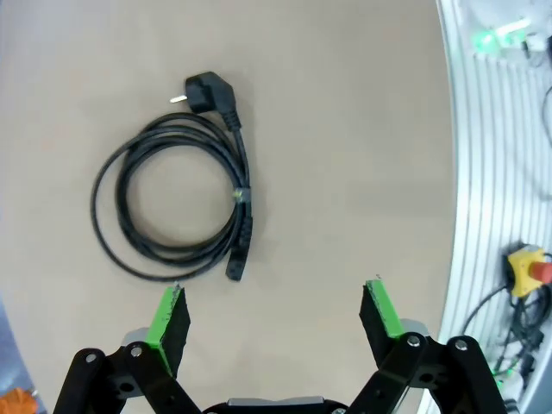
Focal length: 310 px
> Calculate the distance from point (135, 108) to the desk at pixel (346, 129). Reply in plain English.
The actual distance between point (135, 108) and the desk at pixel (346, 129) is close to 215 mm.
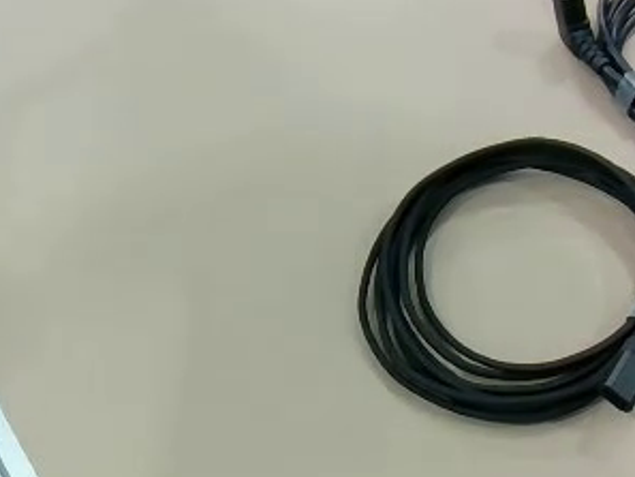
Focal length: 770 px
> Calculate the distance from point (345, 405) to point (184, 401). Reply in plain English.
The actual distance between point (345, 405) and point (184, 401) is close to 83 mm.
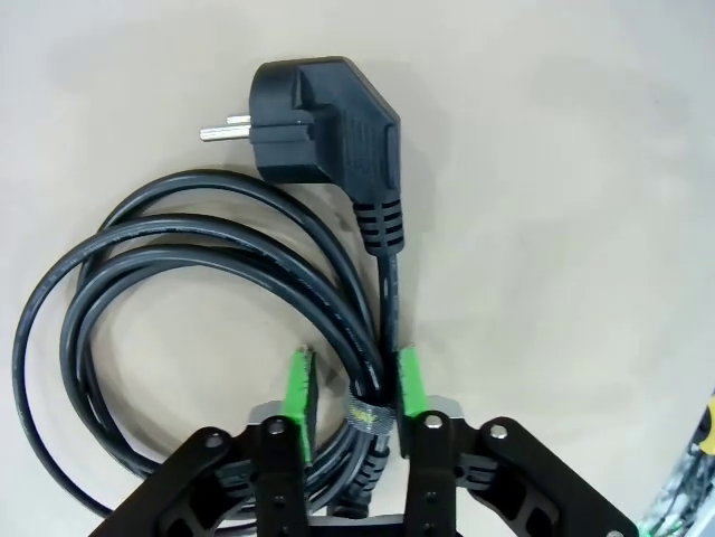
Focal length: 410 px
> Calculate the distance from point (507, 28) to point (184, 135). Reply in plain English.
The actual distance between point (507, 28) and point (184, 135) is close to 118 mm.
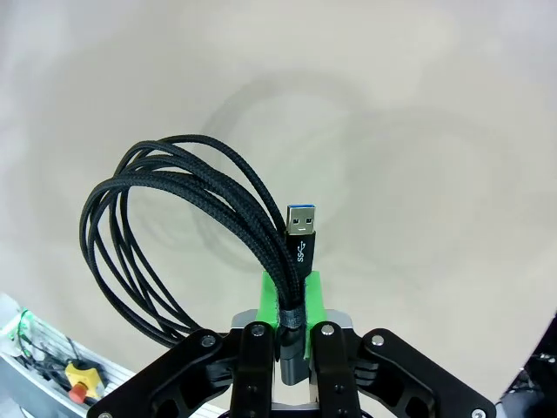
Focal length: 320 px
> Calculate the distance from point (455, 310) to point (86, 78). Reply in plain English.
The actual distance between point (455, 310) and point (86, 78) is close to 434 mm.
